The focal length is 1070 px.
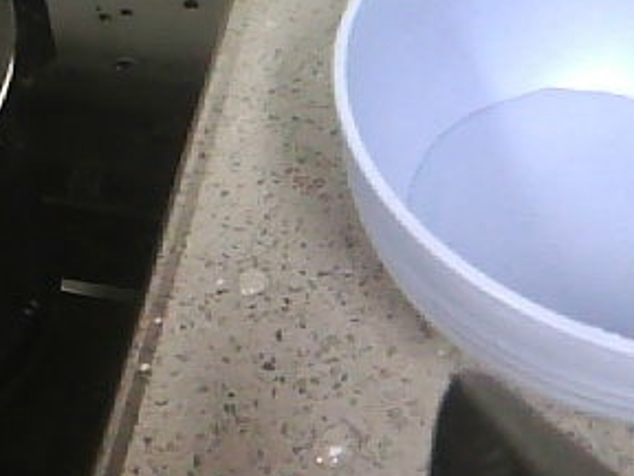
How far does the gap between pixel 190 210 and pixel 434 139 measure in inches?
2.89

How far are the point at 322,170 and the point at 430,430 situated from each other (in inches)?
3.43

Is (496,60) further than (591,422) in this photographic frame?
Yes

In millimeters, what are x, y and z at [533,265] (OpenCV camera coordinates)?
(57, 7, 300)

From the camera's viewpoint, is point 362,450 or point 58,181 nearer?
point 362,450

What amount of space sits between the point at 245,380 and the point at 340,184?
0.235 feet

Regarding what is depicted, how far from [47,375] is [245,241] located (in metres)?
0.069

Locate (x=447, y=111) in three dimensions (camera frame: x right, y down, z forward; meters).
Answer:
(0.037, -0.037, 0.316)

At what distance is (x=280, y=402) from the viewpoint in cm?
28.0

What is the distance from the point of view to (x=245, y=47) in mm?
357

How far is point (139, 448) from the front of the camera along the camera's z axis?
0.270m

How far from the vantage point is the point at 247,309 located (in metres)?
0.296

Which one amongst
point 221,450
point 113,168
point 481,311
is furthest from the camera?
point 113,168

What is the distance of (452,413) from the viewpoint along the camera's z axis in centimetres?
11.1

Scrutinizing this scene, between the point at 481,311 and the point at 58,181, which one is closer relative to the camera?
the point at 481,311

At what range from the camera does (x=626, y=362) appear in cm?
21.2

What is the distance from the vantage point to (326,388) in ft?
0.929

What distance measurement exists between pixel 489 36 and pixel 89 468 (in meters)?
0.161

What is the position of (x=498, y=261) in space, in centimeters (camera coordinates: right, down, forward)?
(4.8, 0.6, 29.9)

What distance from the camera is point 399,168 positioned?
30.3cm

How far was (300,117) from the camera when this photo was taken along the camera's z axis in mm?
339

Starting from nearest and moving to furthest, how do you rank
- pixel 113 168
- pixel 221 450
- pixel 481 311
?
pixel 481 311, pixel 221 450, pixel 113 168
